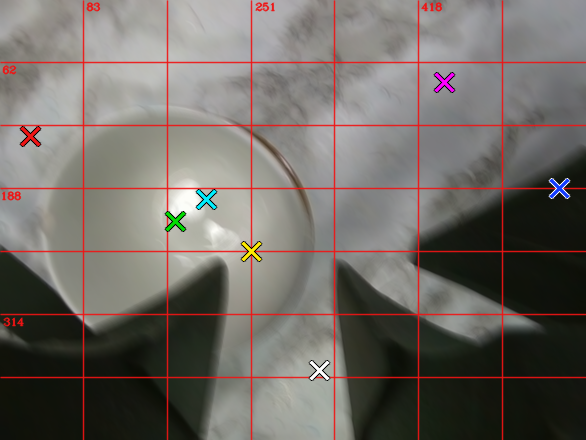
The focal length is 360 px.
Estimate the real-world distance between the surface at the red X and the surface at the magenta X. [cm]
approx 28.2 cm
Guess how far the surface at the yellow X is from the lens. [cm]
Approximately 20.3 cm.
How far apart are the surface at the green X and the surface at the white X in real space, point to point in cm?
That's roughly 14.2 cm.
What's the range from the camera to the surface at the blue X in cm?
Somewhere near 11.8 cm.
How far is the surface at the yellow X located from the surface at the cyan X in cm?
Best guess: 3.9 cm.
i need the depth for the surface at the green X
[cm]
20.5 cm or so.
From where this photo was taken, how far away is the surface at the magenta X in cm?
The surface at the magenta X sits about 23.7 cm away.
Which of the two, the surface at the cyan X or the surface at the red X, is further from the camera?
The surface at the red X, it's more distant.
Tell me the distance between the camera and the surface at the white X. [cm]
Depth: 25.0 cm.
